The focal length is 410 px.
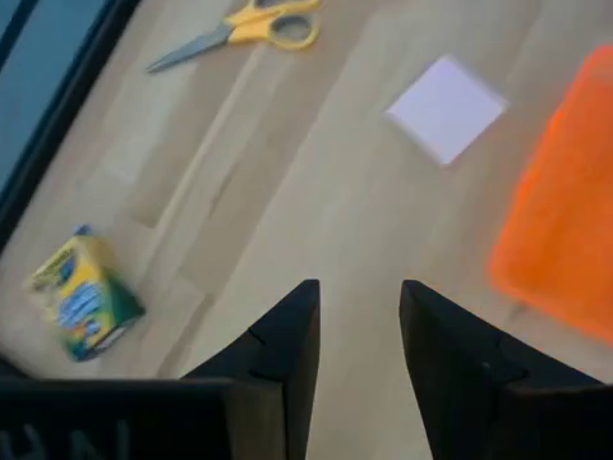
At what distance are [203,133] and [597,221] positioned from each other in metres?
0.37

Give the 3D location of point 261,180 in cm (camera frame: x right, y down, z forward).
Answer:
(-4.4, -4.7, 40.2)

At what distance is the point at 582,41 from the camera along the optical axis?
0.36 m

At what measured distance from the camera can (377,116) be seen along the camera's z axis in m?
0.39

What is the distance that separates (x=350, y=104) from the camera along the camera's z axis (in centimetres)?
39.2

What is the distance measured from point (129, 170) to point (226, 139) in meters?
0.11

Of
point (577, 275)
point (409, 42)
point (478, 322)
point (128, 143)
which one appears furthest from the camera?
point (128, 143)

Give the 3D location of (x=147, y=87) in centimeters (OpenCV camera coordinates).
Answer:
(-16.6, -14.9, 43.8)

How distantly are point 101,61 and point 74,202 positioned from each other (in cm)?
15.3

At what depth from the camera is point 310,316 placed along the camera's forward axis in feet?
0.28

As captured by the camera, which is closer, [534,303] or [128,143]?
[534,303]

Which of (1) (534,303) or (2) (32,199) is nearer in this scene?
(1) (534,303)

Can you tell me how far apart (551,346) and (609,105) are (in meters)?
0.21

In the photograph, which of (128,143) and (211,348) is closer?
(211,348)

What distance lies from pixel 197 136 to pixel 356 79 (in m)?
0.17

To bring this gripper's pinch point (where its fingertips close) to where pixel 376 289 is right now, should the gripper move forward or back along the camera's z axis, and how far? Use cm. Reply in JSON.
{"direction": "forward", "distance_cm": 26.0}

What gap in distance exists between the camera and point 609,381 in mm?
323

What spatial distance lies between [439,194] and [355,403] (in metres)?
0.20

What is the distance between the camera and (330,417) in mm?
364

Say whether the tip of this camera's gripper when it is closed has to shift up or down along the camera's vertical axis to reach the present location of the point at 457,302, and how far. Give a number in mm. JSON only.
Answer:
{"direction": "down", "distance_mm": 42}

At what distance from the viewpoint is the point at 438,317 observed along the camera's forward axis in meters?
0.08

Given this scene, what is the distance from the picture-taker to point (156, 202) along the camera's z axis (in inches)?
16.60

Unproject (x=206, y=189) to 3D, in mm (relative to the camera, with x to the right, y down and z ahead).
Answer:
(-99, -40, 412)

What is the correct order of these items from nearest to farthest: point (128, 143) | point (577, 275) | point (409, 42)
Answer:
point (577, 275)
point (409, 42)
point (128, 143)

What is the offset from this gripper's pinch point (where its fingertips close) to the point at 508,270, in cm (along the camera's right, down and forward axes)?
(15.8, 1.4, 23.5)

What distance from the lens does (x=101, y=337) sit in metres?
0.39

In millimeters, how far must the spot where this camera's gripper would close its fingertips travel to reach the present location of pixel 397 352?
272
